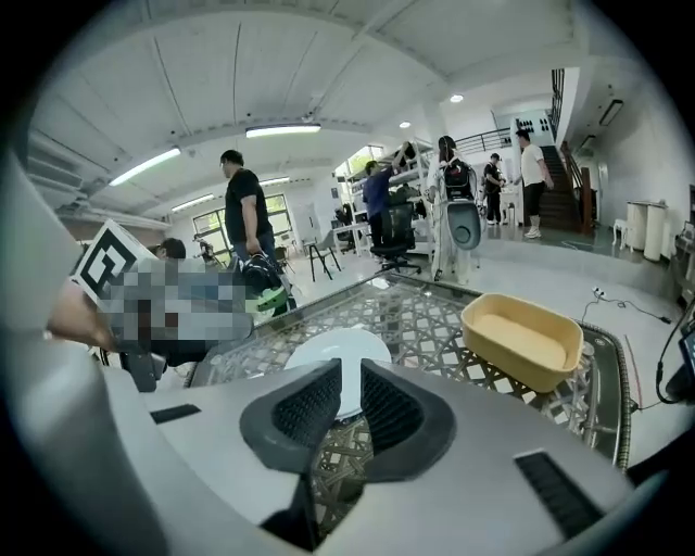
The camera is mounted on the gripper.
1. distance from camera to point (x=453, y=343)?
230 millimetres.
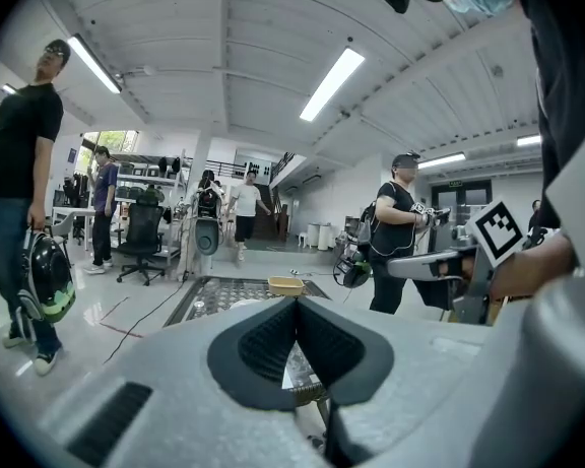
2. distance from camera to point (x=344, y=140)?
2791 millimetres.
